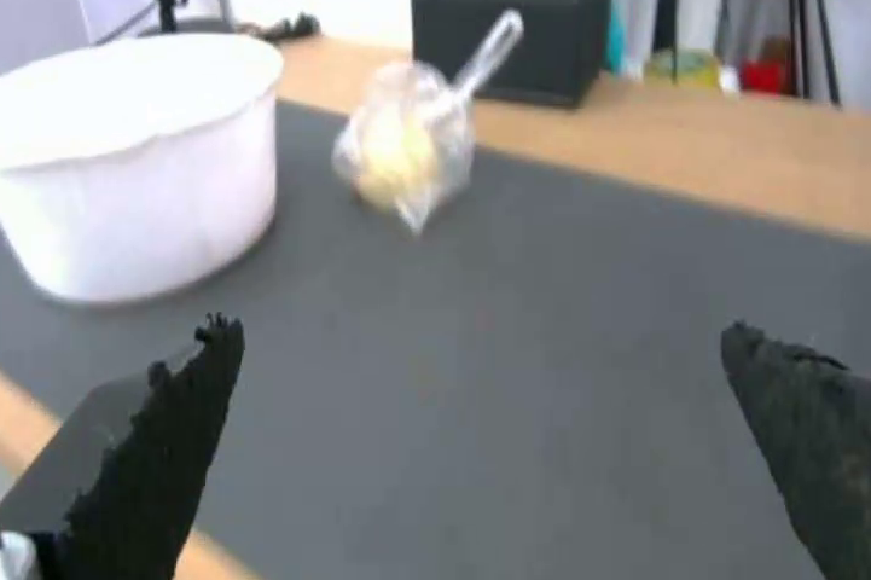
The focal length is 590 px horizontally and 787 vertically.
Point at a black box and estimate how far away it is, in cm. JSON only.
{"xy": [552, 67], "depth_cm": 63.3}
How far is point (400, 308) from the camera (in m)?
0.40
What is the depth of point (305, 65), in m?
0.84
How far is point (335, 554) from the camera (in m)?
0.28
